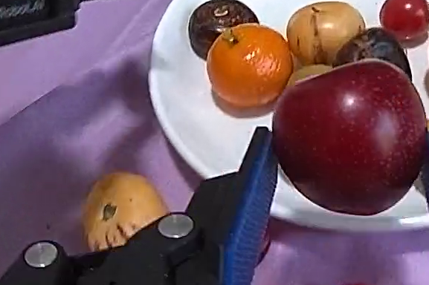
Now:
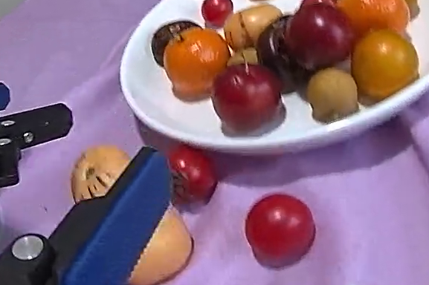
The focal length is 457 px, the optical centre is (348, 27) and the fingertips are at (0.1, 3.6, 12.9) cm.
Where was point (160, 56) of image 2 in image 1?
[201, 49]
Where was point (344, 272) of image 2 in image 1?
out of view
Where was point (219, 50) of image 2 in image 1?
[281, 59]
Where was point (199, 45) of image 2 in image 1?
[257, 52]
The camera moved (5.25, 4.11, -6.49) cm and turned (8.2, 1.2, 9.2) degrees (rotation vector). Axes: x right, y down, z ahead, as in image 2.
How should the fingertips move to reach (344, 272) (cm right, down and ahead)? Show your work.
Same point in image 1: out of view, so can't triangulate
Depth by eye ~ 18.2 cm
Right of the camera ~ -0.2 cm
Down from the camera ~ 10.9 cm
From the fingertips = (right, down, depth) - fingertips = (-0.2, 10.9, 18.2) - (0.1, 3.6, 12.9) = (-0.3, 7.3, 5.3) cm
Between the fingers? no
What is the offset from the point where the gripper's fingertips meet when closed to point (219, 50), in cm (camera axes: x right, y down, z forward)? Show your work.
Same point in image 1: (281, 59)
Lens distortion: small
Without the rotation = (281, 59) rotated by (-8.2, -1.2, -9.2) degrees = (281, 137)
Disparity in y = 137 - 50 = 87 px
Pixels from centre = 137 - 27 = 110 px
Depth = (focal length * move down - pixels from centre * move ahead) / disparity = (457 * 4.11 - 110 * (-6.49)) / 87 = (1878.27 - (-713.9)) / 87 = 2592.17 / 87 = 29.8 cm
Right of the camera ~ -8.7 cm
Down from the camera ~ 1.6 cm
From the fingertips = (right, down, depth) - fingertips = (-8.7, 1.6, 29.8) - (0.1, 3.6, 12.9) = (-8.8, -2.0, 16.9) cm
Between the fingers? no
